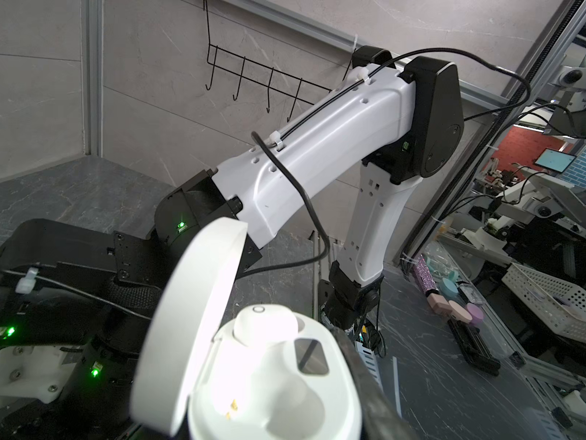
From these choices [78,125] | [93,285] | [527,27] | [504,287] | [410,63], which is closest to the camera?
[93,285]

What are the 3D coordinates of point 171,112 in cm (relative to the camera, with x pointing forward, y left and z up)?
(67.3, 34.9, 29.0)

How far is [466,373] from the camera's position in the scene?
1.807ft

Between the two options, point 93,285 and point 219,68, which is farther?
point 219,68

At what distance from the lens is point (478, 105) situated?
0.605 m

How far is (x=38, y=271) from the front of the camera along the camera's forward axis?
4.99 inches

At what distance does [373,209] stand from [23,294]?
33.2cm

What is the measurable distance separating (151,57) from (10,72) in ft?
0.942

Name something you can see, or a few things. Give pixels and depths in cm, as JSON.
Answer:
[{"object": "charging case", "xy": [337, 400], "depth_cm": 6.0}]

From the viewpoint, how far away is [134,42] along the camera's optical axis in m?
0.599

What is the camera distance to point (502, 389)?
0.555 m

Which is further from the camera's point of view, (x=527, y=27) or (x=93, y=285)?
(x=527, y=27)

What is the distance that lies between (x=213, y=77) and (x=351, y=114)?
566 millimetres

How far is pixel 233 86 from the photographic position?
2.064 feet

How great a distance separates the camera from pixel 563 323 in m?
0.896

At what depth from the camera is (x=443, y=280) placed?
2.671 feet

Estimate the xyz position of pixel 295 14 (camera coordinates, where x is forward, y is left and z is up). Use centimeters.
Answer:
(53.5, -0.4, 43.2)

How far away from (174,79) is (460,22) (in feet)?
2.280
